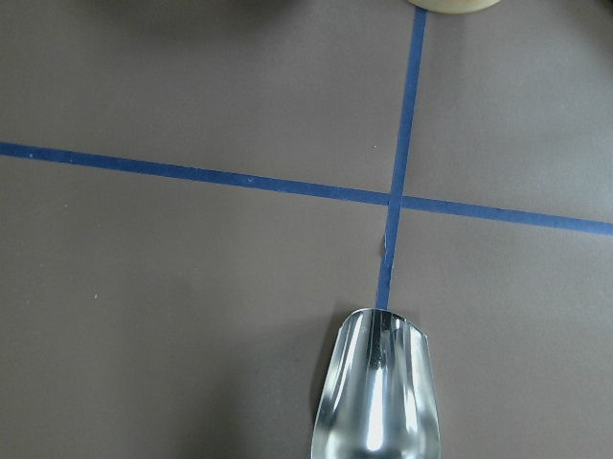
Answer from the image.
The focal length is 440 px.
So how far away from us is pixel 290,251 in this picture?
Approximately 357 millimeters.

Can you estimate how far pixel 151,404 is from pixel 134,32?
Around 293 millimeters.

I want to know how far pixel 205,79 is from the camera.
About 351 millimeters.

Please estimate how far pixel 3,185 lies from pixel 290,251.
The distance is about 228 millimeters.

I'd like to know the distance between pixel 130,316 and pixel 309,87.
Roughly 232 millimeters.

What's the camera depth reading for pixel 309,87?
Close to 356 millimeters.

